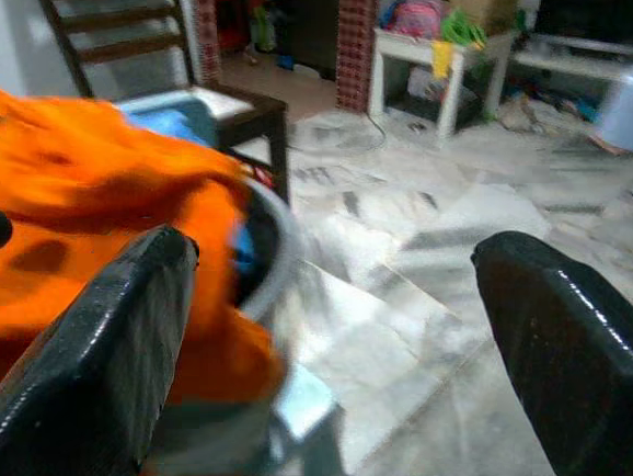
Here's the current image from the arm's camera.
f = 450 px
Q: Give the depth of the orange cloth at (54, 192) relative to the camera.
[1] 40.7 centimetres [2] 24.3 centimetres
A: [2]
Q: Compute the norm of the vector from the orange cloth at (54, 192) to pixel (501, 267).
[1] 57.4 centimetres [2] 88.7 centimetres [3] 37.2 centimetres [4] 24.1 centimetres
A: [4]
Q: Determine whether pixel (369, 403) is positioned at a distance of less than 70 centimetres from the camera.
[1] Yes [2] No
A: [2]
